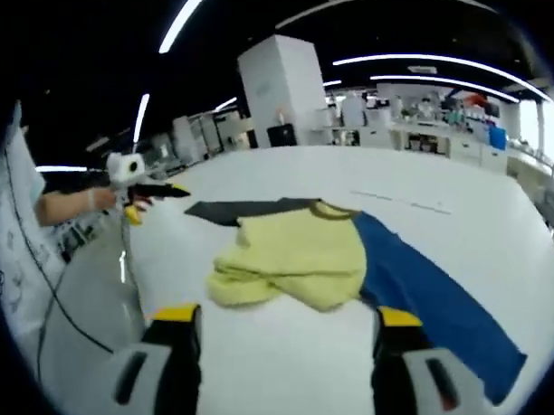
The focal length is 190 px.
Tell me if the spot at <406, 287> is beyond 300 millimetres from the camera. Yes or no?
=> no
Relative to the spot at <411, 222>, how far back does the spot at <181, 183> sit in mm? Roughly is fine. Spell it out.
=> seven hundred ninety-eight millimetres
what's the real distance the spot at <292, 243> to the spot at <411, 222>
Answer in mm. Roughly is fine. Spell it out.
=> two hundred fifty-eight millimetres
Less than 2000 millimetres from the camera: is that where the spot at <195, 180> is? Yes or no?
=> yes
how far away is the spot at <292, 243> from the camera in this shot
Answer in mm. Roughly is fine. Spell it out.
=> three hundred fifty-three millimetres
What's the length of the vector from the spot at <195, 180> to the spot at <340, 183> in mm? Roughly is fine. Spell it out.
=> eight hundred ninety-three millimetres
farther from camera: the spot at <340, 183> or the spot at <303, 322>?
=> the spot at <340, 183>
